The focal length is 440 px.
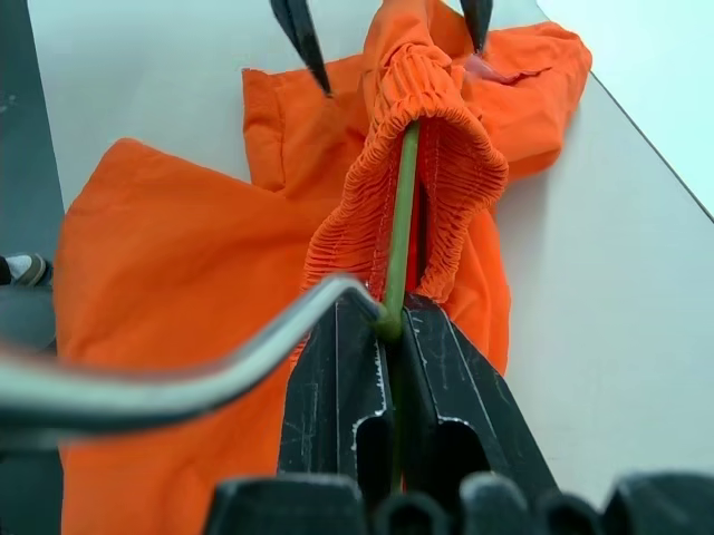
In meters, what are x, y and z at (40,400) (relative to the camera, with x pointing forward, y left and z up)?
(0.052, 0.037, -0.016)

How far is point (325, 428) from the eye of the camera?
6.0cm

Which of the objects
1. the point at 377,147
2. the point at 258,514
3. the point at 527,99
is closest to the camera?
the point at 258,514

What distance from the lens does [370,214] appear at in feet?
0.397

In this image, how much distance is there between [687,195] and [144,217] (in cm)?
34.0

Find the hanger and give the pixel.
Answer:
(397, 224)

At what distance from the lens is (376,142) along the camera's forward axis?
0.358ft

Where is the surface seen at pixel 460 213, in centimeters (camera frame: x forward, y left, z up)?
(12.2, -3.0, 1.5)

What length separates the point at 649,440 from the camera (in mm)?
227

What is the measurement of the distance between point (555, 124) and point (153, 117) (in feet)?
0.866

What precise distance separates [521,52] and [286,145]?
0.158 metres

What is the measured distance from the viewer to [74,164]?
287mm

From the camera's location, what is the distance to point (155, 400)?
0.067 meters

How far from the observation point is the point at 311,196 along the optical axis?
26.1cm

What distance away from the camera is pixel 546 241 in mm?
274

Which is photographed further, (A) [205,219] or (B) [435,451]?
(A) [205,219]

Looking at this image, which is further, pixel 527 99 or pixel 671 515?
pixel 527 99

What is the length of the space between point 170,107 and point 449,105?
274 mm
